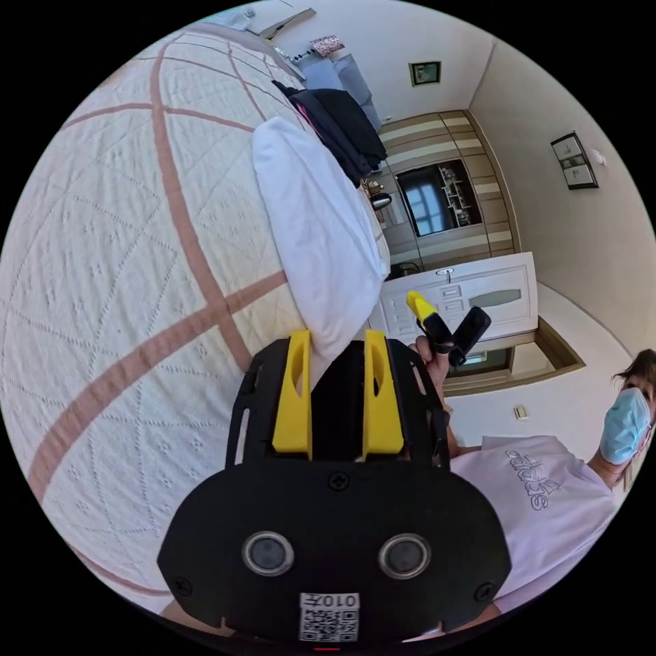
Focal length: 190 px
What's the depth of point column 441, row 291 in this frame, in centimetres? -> 169.8 cm.
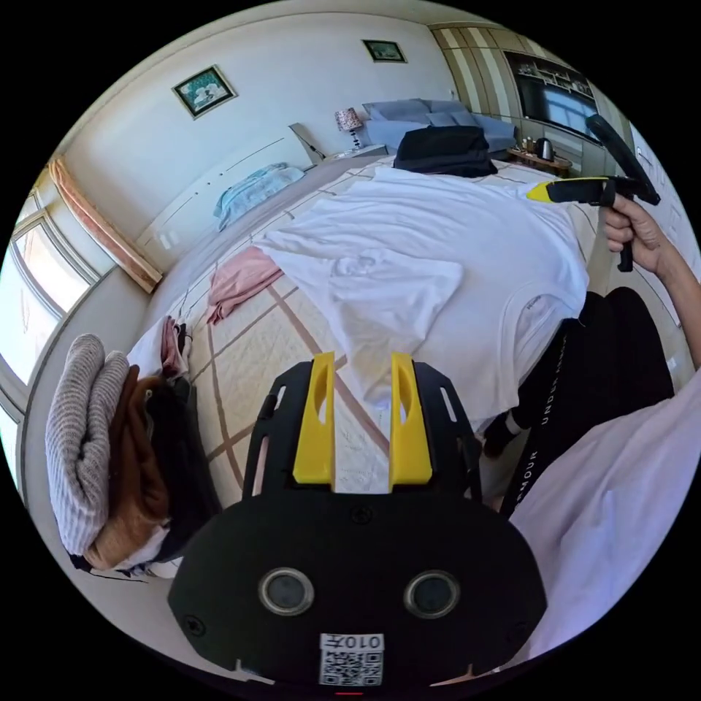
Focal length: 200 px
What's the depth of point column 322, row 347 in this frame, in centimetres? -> 25.0 cm.
